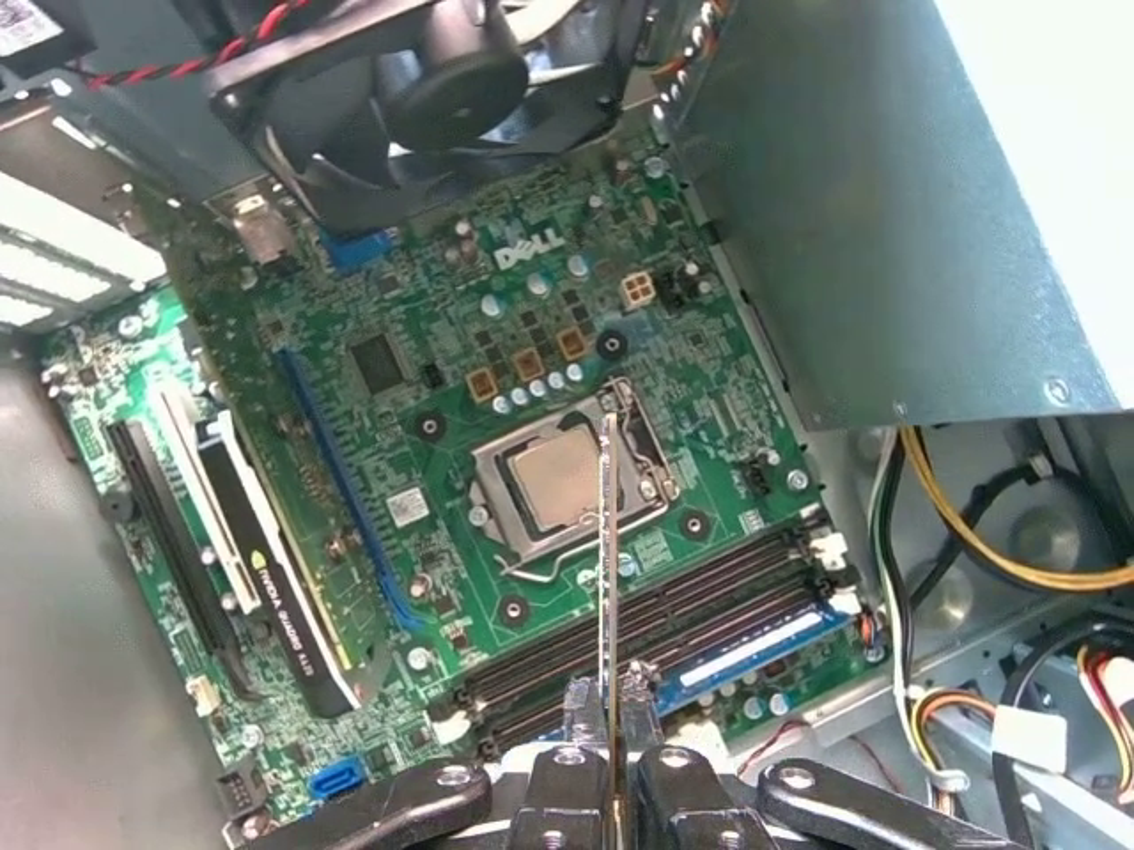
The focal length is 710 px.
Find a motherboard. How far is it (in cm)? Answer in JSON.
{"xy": [341, 455], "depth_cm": 25.8}
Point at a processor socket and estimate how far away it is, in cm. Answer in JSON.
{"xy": [537, 473], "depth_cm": 25.8}
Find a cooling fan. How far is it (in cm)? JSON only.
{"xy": [392, 107], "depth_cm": 15.8}
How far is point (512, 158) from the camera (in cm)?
21.5
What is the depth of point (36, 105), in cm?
15.0
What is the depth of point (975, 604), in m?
0.282
